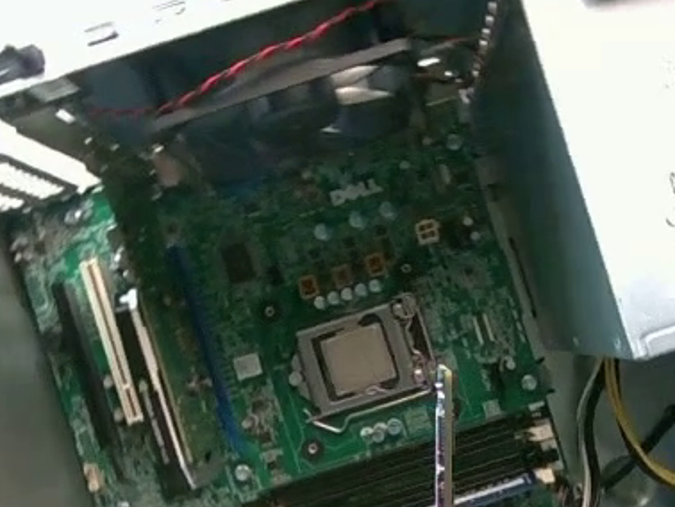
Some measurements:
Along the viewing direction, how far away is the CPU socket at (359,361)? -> About 14.4 in.
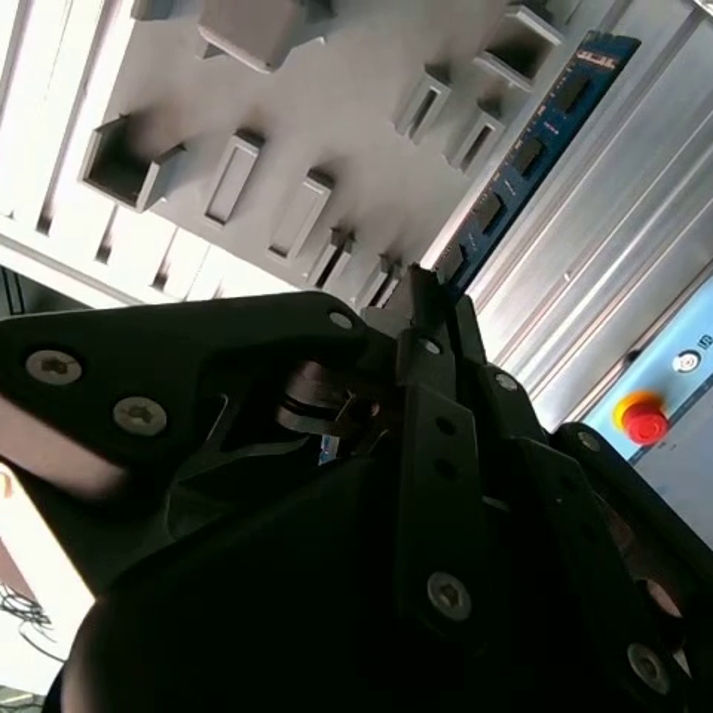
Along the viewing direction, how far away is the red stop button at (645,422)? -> About 15.7 in.
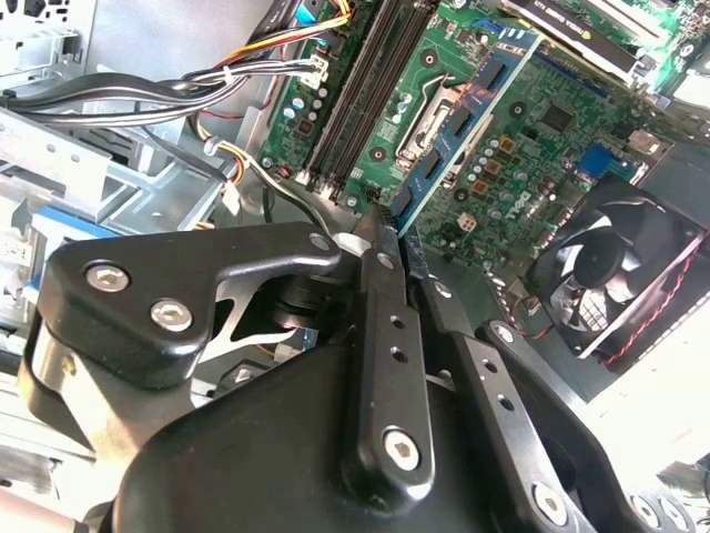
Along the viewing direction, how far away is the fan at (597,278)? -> About 10.4 in.
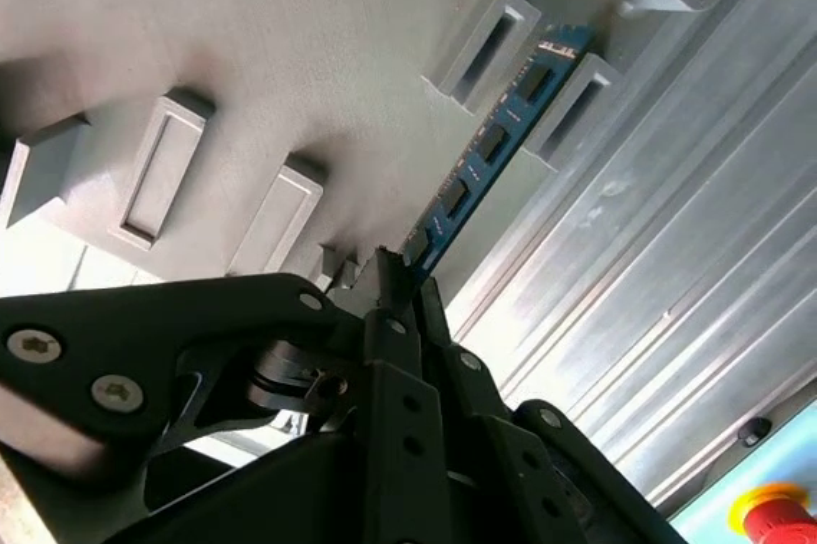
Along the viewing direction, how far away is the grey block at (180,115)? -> About 7.7 in.
